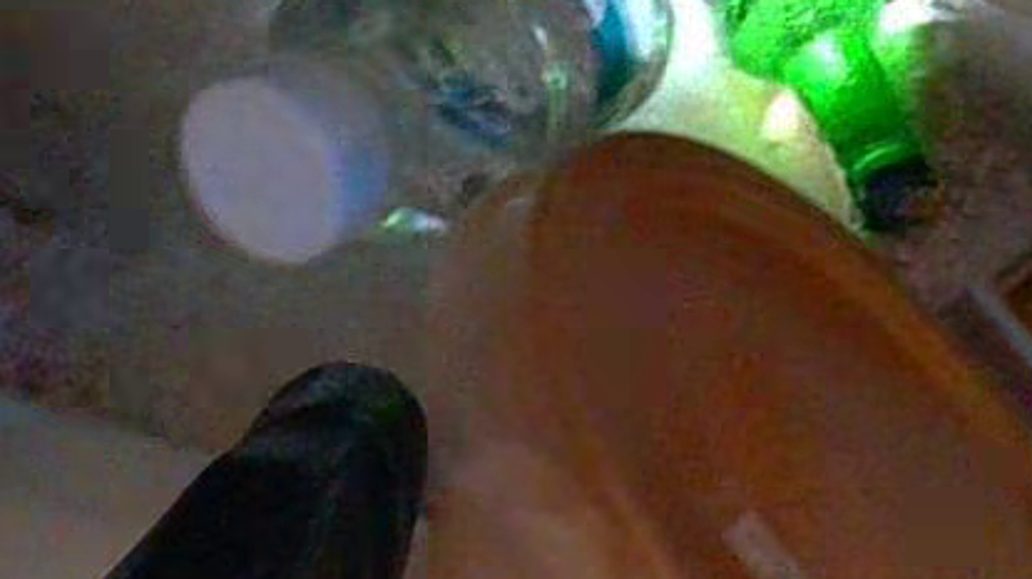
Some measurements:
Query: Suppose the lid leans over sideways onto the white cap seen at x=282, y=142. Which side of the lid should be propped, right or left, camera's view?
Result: left
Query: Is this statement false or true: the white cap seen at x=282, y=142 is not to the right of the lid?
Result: true
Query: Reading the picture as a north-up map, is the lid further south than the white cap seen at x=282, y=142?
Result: yes
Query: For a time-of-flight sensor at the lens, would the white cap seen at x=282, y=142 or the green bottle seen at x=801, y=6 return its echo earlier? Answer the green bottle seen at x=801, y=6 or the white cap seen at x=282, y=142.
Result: the white cap
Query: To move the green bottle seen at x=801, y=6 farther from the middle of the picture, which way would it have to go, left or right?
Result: right
